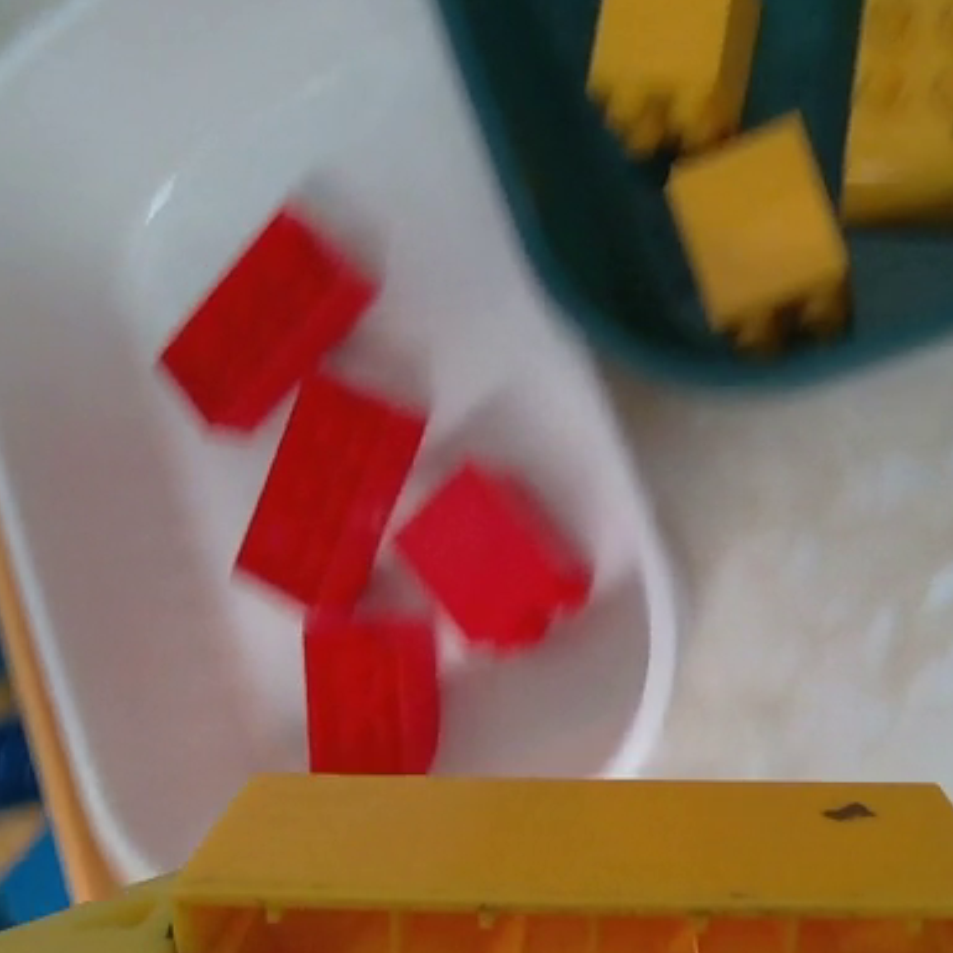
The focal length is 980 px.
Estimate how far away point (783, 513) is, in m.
0.255
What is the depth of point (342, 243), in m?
0.297
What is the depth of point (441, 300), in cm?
28.6
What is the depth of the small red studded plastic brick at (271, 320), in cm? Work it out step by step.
Actual size ≈ 6.5 cm
Endpoints: (195, 407), (336, 247)
Size in pixels = √((336 - 195)² + (407 - 247)²) = 213 px
Depth = focal length · actual size / size in pixels = 980 · 6.5 / 213 = 29.9 cm
